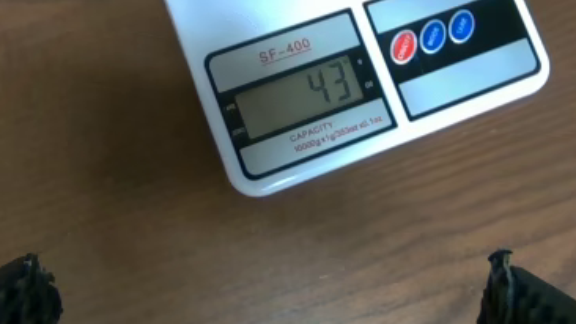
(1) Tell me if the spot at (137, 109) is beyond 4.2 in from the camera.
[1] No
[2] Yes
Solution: 2
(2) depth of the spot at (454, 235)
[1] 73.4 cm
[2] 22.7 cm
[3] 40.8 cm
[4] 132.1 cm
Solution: 2
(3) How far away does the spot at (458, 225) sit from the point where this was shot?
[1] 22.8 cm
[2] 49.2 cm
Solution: 1
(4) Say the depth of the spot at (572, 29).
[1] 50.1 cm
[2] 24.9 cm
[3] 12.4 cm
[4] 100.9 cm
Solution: 2
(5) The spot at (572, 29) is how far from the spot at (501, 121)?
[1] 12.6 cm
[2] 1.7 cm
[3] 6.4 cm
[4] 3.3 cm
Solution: 3
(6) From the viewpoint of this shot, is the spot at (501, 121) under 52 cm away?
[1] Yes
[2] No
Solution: 1
